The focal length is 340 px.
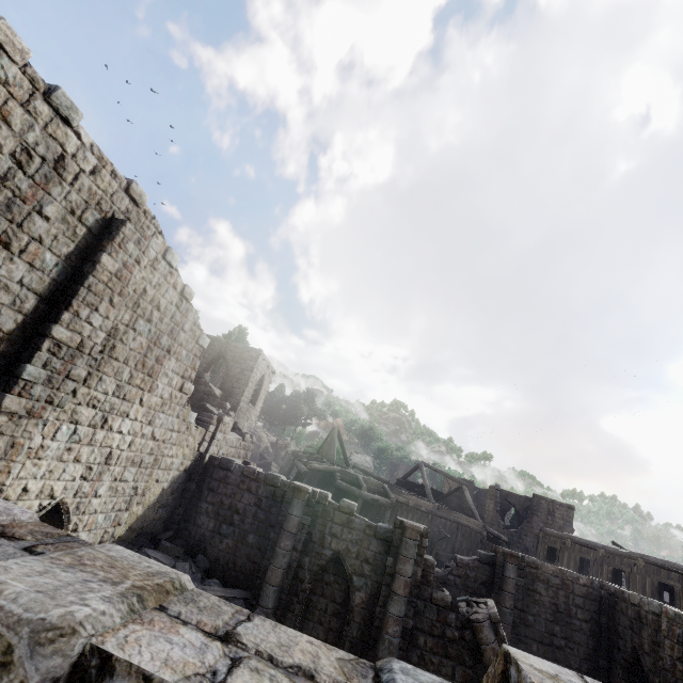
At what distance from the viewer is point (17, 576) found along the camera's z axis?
1.34m

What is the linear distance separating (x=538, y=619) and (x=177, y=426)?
1860 cm

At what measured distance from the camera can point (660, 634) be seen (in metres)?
12.8

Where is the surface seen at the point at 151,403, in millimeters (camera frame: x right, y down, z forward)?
(-6485, 2125, 11625)

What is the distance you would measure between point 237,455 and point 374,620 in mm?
10467

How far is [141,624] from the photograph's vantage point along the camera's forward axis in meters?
1.39

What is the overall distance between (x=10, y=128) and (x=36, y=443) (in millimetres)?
6469

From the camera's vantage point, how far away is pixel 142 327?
10.5m

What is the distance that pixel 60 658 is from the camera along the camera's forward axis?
1.14m

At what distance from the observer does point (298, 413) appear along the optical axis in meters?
71.2

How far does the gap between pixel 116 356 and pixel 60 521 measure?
4.67 metres

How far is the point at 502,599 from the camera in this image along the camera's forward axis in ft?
52.9

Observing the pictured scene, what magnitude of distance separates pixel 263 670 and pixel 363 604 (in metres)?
14.4

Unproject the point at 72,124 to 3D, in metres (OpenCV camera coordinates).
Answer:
(-5.68, -4.58, 7.20)

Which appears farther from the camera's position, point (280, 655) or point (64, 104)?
point (64, 104)

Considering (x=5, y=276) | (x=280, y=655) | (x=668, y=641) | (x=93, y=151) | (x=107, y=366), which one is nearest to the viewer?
(x=280, y=655)

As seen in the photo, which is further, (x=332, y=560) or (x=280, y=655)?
(x=332, y=560)

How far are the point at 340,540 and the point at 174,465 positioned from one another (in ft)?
24.1

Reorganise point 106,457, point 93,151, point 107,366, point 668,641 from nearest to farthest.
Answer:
1. point 93,151
2. point 107,366
3. point 106,457
4. point 668,641

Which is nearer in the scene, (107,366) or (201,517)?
(107,366)

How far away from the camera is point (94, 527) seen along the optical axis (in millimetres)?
10500

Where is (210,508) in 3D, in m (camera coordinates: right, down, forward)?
(-5.62, 7.18, 14.68)

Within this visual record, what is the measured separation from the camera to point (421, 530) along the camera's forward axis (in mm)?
13172
